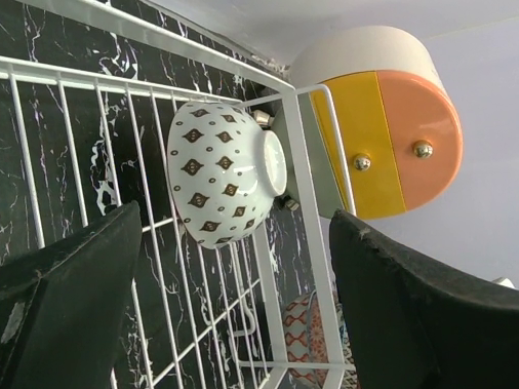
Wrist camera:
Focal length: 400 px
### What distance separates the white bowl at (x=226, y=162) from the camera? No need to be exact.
27 centimetres

